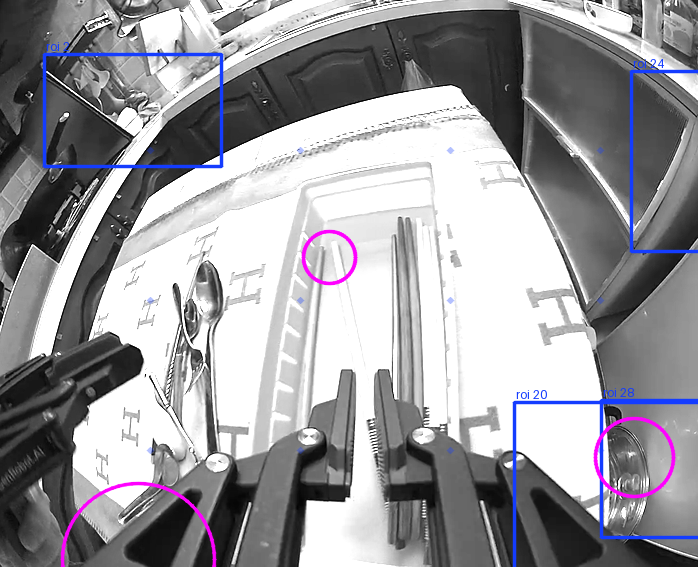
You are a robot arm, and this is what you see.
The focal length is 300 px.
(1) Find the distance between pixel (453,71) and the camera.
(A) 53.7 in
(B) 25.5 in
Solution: B
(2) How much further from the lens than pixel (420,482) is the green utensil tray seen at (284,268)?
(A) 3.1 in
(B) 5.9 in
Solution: B
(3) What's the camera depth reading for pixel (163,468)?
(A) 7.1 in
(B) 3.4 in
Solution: A
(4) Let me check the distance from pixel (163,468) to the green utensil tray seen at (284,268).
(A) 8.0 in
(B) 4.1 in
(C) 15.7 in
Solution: A
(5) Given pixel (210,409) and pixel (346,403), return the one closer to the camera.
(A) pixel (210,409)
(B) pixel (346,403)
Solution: B
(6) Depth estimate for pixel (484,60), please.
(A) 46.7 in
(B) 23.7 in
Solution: B
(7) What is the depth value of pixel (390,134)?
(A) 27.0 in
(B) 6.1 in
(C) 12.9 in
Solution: C
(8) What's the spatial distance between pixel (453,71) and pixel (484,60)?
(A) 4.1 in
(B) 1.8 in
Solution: A
